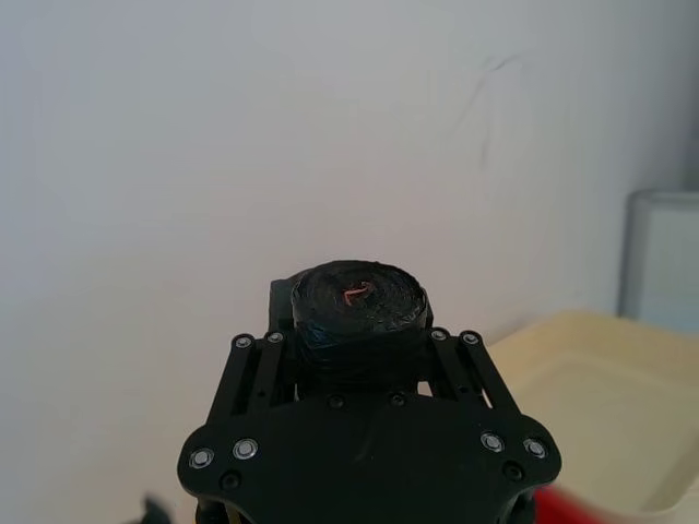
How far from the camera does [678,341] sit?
0.532 m

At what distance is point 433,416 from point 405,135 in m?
0.372

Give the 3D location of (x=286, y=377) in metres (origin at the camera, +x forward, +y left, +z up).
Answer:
(0.148, 0.022, -0.042)

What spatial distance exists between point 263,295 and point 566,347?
1.460 feet

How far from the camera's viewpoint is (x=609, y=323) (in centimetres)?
58.9

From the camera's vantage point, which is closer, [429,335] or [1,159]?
[429,335]

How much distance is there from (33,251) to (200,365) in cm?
15.5

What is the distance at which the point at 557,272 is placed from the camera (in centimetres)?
64.7

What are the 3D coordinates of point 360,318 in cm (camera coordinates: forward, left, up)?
(14.3, -0.3, -2.1)

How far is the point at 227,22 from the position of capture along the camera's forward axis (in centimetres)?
33.2

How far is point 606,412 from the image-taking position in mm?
504

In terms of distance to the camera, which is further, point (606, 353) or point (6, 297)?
point (606, 353)

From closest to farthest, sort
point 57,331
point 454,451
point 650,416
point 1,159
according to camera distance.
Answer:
point 454,451, point 1,159, point 57,331, point 650,416

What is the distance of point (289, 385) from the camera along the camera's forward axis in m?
0.149

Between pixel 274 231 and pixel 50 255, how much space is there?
0.170 meters

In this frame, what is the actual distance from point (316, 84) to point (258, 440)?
1.106ft

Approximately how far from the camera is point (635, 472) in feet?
1.384

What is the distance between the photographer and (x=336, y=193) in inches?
16.42

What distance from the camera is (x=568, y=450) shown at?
458mm

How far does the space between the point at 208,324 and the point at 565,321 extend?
1.587 feet

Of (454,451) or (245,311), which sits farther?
(245,311)

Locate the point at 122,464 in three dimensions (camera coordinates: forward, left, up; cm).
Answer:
(35.5, 19.0, -17.4)

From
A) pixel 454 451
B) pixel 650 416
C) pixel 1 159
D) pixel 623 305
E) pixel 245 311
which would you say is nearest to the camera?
pixel 454 451
